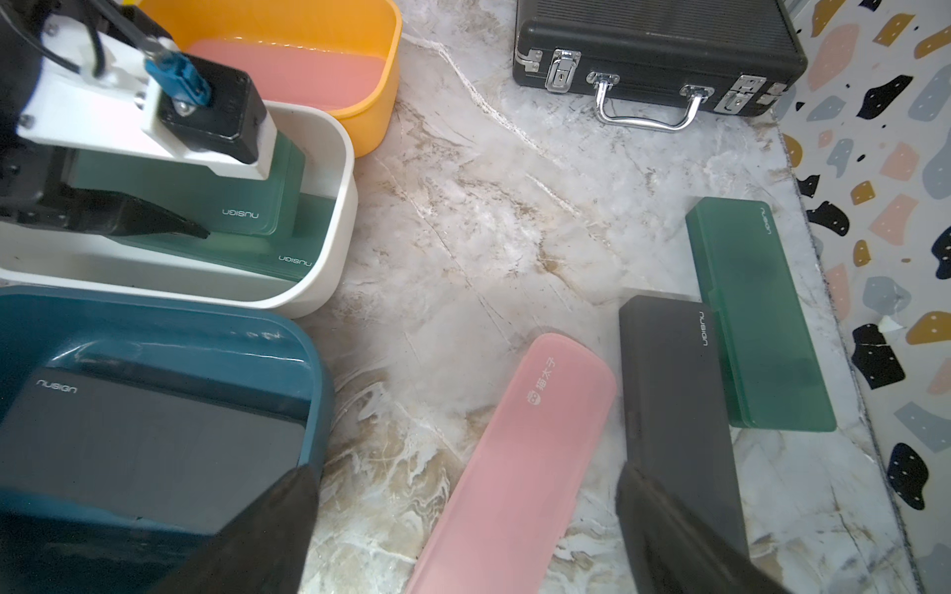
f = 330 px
The matte black case at (668, 44), as compared with the pink case at (510, 508), is found further to the right in the image.
Compared with the green case at (774, 386), the jaws are further to the left in the image.
the on-screen vertical direction for getting the green case at (774, 386) to the pink case at (510, 508) is down
